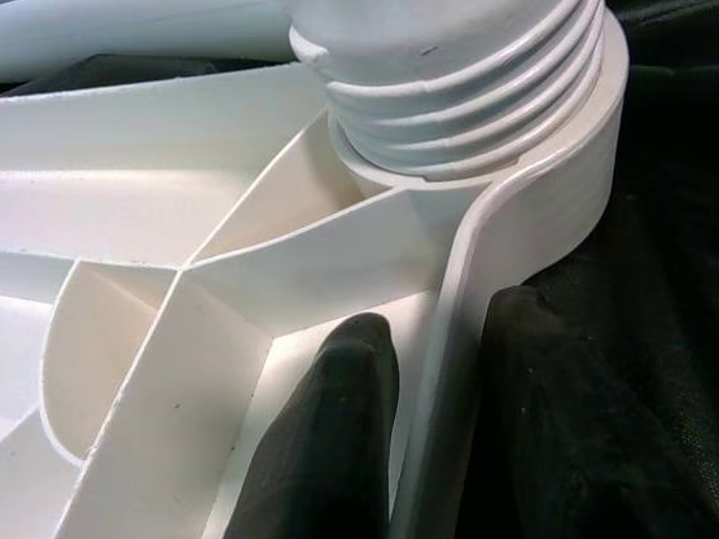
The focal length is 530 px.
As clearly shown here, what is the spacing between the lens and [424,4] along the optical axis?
0.069m

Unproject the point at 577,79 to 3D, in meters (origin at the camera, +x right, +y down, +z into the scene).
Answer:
(0.034, -0.030, 0.080)

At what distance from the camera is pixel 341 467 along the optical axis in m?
0.060

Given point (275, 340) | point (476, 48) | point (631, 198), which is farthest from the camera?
point (275, 340)

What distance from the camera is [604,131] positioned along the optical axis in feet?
0.277

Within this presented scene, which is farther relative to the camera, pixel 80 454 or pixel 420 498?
pixel 80 454

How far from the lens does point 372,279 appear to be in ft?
0.398

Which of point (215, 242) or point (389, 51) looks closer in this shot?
point (389, 51)

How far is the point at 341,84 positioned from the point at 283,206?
5.2cm

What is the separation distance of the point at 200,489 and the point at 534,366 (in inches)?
3.46

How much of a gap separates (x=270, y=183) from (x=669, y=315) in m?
0.090

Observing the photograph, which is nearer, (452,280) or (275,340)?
(452,280)

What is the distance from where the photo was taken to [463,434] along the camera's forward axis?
3.51 inches

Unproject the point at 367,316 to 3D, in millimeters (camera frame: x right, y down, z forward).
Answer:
(2, 9, 97)

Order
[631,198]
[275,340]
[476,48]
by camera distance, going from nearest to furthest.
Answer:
[476,48]
[631,198]
[275,340]

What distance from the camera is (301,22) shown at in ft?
0.272

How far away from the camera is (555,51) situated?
0.241ft

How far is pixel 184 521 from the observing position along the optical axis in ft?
0.385

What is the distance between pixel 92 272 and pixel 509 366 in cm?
11.0

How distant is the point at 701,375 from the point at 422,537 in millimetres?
55

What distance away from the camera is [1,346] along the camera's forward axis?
0.605ft

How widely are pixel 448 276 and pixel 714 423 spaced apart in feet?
0.164

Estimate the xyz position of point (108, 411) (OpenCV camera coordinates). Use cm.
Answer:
(-5.3, 3.0, 11.3)
